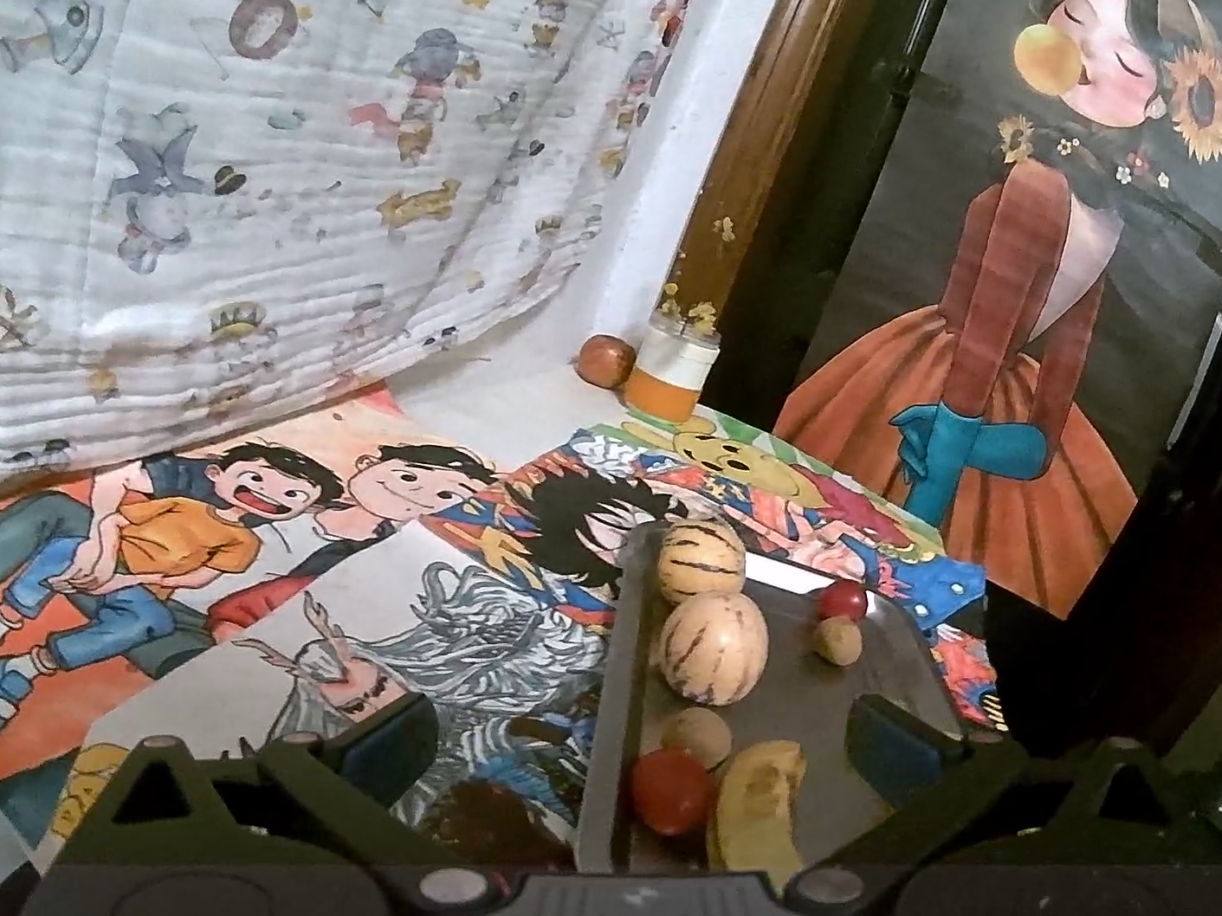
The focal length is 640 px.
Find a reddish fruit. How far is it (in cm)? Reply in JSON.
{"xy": [671, 790], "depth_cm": 21.1}
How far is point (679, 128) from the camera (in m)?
0.66
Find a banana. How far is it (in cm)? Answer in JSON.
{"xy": [763, 777], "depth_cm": 21.7}
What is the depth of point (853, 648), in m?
0.36
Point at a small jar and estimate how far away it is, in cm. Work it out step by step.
Location: (671, 367)
Edge pixels: (637, 356), (704, 383)
Size in the image = sqrt((704 - 637)^2 + (383 - 356)^2) = 72 px
Actual size: about 7.7 cm
Distance = focal length * actual size / size in the image = 640 * 7.7 / 72 = 68.4 cm
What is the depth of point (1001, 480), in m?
0.88
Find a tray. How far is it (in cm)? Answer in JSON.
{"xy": [801, 699], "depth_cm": 32.1}
